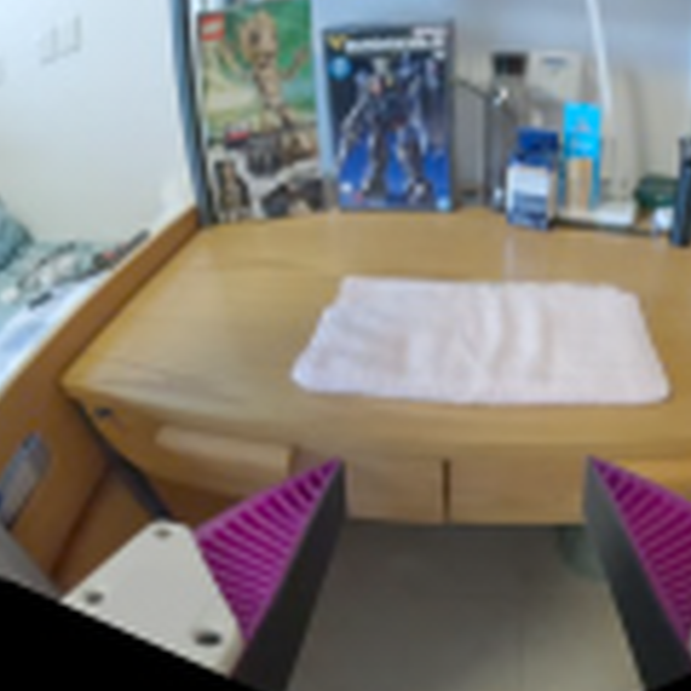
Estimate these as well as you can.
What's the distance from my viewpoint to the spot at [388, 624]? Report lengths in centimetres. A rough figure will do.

Roughly 99 centimetres from the viewpoint.

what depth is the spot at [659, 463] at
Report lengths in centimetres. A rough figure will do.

Maybe 37 centimetres.

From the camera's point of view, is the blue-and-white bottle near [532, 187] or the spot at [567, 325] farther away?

That would be the blue-and-white bottle near [532, 187].

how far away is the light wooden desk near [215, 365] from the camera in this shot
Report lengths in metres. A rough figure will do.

I'd say 0.54 metres.

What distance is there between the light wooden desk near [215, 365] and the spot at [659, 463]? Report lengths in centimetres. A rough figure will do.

Best guess: 45 centimetres.

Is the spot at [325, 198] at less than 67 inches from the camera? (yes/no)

Yes

